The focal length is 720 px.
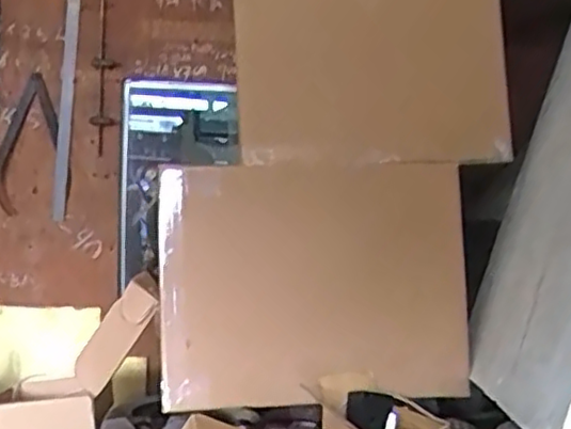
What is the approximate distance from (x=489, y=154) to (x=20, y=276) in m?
1.18

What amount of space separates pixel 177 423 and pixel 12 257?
76.0 cm

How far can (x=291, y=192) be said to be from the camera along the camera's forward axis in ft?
5.25

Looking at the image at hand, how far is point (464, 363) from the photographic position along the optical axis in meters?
1.23

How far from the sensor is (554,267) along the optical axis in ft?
3.69

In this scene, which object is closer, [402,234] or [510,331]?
[510,331]

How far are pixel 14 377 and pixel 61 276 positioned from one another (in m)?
0.39

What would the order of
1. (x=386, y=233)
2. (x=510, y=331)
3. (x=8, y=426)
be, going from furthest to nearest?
(x=386, y=233) → (x=8, y=426) → (x=510, y=331)

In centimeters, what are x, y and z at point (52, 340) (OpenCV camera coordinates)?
(-60.0, 32.6, 183.9)

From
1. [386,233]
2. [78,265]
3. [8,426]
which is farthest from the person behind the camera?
[78,265]

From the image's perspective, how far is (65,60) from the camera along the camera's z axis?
5.666ft

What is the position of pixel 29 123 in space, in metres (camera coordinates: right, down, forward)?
(-0.623, -0.222, 1.739)

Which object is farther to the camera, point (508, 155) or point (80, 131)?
point (80, 131)

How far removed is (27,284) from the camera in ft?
5.88

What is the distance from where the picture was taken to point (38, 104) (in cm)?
173.3

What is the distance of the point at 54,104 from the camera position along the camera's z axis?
1.73 metres

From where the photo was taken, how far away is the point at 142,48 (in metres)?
1.74

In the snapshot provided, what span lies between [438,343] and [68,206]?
97.8cm

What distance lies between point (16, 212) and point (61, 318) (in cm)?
28.8

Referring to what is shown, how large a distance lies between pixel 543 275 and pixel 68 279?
116.0 cm

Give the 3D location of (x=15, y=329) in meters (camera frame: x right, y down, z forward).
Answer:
(-0.711, 0.302, 1.876)

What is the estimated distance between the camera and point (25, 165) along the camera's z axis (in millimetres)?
1738

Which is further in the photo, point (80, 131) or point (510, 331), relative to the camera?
point (80, 131)
